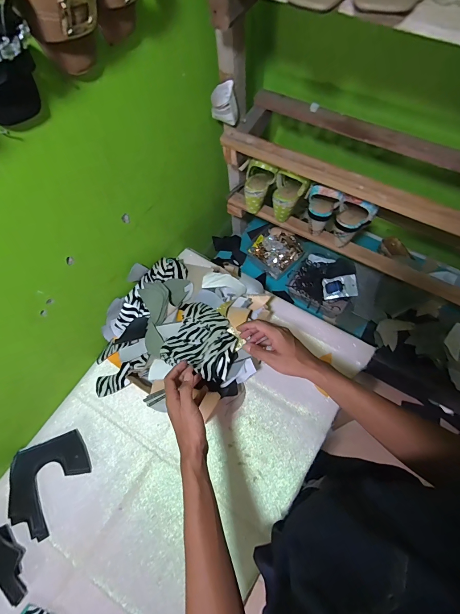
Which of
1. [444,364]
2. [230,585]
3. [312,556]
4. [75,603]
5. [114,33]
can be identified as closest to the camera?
[312,556]

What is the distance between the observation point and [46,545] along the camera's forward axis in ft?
2.100

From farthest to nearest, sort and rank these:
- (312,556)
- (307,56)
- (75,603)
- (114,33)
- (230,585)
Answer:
(307,56) > (75,603) > (114,33) > (230,585) > (312,556)

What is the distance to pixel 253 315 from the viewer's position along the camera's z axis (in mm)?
750

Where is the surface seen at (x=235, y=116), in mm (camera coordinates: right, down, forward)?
(13, -437, 675)

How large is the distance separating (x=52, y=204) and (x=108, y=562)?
2.387 ft

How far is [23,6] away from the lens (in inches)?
12.38

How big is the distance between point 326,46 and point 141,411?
3.296 feet

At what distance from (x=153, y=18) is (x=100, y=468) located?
2.927 feet

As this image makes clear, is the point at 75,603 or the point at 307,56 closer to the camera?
the point at 75,603

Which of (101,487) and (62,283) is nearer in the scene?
(62,283)

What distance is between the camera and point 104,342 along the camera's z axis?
0.791m

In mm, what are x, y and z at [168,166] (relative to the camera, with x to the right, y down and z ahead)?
(-146, -334, 700)

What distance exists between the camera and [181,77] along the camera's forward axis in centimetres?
59.2

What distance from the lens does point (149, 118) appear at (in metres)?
0.580

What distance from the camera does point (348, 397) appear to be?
45.6cm

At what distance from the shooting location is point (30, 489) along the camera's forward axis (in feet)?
2.225

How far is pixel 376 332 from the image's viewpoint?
2.970ft

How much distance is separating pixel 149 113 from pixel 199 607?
2.528 feet

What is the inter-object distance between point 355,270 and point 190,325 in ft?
1.812

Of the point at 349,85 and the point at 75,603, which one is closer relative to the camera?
the point at 75,603

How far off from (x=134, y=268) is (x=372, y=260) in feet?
1.982

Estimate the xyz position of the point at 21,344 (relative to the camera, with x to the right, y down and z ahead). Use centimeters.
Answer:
(-41.4, 7.4, 58.3)
